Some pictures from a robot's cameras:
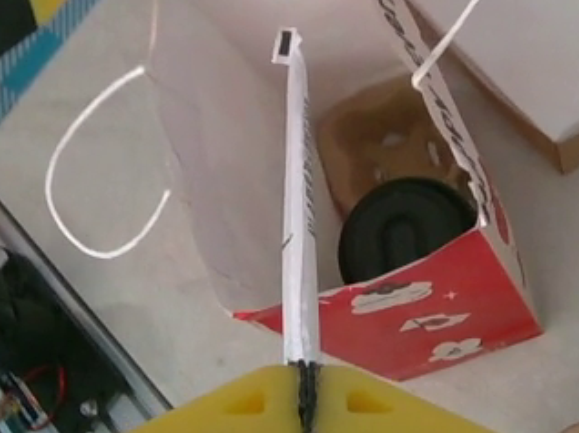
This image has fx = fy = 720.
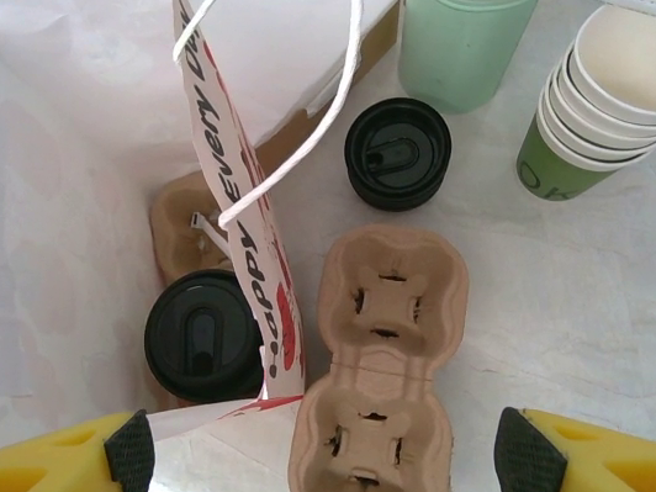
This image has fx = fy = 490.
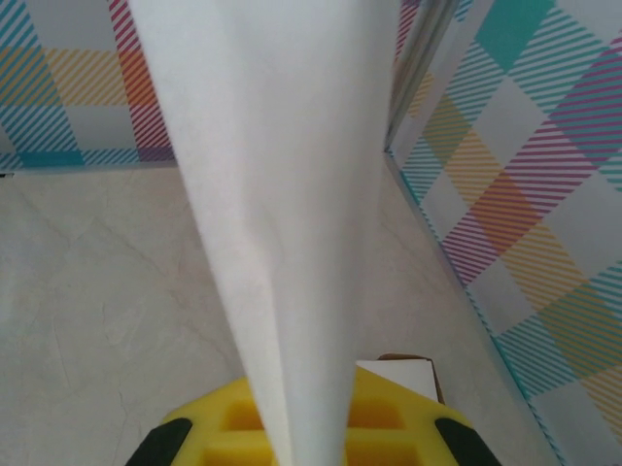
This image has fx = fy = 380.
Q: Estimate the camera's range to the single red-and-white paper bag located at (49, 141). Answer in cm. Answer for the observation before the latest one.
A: 28.7cm
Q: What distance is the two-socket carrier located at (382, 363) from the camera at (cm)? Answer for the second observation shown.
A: 33.6cm
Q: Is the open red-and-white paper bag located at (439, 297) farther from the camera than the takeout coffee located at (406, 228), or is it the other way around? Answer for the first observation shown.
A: The takeout coffee
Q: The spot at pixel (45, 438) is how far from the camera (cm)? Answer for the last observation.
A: 38.0cm
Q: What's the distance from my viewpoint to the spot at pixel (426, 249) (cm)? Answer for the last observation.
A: 62.8cm
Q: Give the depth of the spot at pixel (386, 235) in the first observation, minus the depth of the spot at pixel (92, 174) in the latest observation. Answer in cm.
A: -15.2cm
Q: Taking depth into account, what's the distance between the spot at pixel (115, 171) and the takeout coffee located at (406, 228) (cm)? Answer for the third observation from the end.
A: 37.1cm
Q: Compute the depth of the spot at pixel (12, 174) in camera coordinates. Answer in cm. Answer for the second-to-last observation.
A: 25.1cm
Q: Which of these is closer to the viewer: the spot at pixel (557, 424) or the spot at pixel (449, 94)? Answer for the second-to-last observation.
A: The spot at pixel (557, 424)
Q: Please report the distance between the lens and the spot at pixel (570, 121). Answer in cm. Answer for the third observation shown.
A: 42.4cm
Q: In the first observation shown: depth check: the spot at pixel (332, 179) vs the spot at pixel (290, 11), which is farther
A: The spot at pixel (332, 179)
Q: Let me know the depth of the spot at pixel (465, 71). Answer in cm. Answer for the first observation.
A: 56.2cm
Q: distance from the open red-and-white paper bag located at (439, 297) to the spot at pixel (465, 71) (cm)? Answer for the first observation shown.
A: 27.1cm
